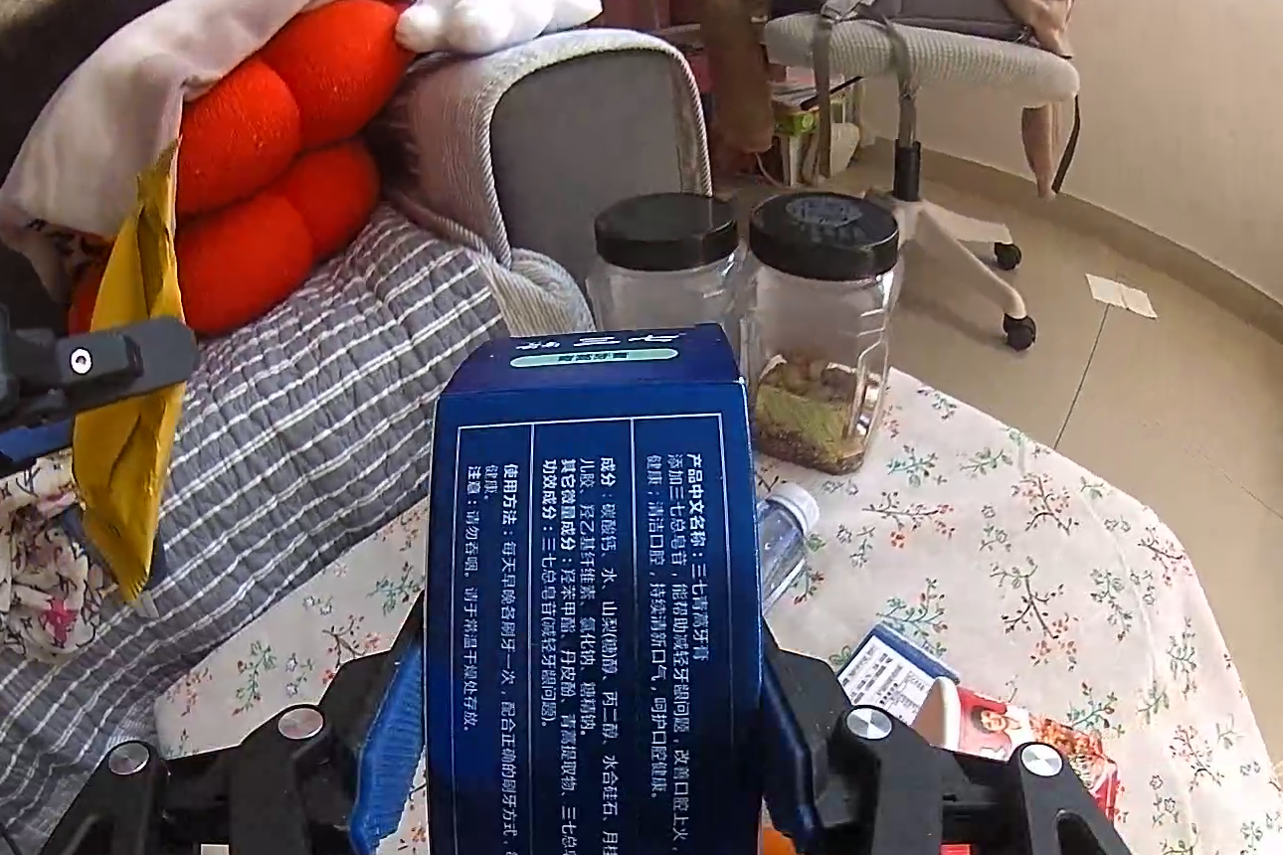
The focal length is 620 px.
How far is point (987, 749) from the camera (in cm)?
17.7
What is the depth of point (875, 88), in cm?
138.4
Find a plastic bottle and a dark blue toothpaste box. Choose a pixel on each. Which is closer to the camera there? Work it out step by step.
Plastic bottle: at (785, 520), depth ≈ 32.8 cm
Dark blue toothpaste box: at (591, 686), depth ≈ 9.4 cm
Comparison: 9.4 < 32.8
Answer: dark blue toothpaste box
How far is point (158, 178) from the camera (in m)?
0.125
